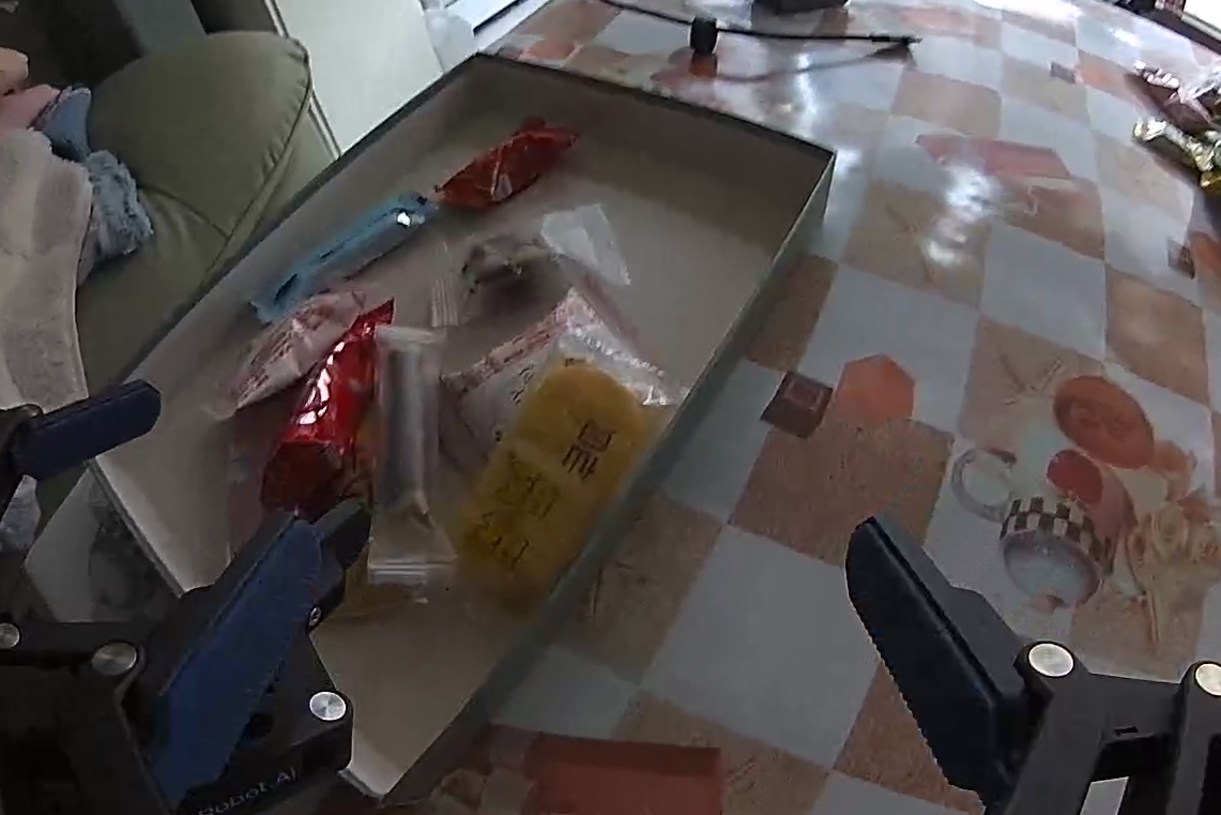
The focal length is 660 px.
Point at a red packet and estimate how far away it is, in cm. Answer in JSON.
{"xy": [494, 177], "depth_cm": 30.3}
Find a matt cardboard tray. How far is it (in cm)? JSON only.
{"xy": [708, 200], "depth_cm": 29.7}
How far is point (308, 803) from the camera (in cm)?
16.2
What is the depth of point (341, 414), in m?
0.217
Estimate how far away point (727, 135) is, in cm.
28.8
